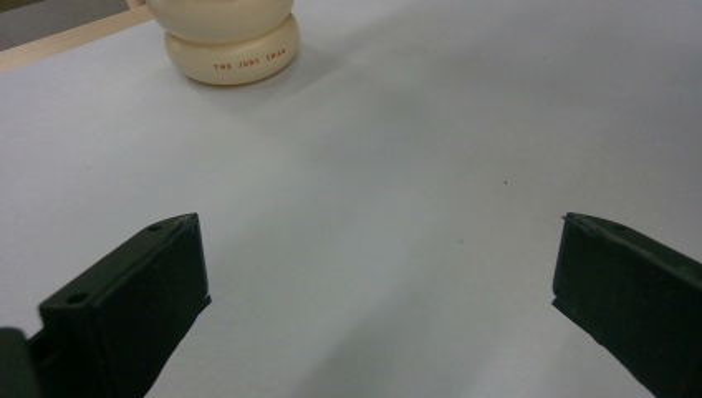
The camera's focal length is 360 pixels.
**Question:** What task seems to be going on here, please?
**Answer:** Possibly approaching a tabletop object to grasp it

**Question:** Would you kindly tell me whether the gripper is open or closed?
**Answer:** Open

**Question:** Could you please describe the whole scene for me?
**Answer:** Two dark gripper fingers reach in from the left and right edges over a mostly bare, pale surface. At the top left, partly cut off, is a smooth cream-coloured object with a rounded, stacked shape and small reddish lettering near its base.

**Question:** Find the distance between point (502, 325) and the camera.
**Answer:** 6.3in

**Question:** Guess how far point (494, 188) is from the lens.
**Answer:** 8.3in

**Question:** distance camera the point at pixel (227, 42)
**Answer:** 9.5in

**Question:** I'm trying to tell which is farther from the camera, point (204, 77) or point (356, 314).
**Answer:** point (204, 77)

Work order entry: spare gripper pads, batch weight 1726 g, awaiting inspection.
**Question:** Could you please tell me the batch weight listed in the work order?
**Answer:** 1726 g

